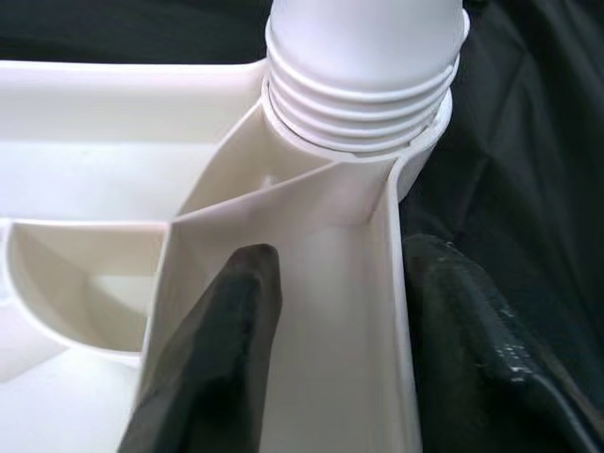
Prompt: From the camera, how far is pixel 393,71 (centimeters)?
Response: 8.0

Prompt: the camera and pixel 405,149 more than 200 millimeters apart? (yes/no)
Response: no

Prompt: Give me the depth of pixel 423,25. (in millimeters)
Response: 78

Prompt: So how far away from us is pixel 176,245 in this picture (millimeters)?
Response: 99

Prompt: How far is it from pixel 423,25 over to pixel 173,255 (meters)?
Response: 0.078

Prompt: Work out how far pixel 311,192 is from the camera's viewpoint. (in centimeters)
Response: 10.4

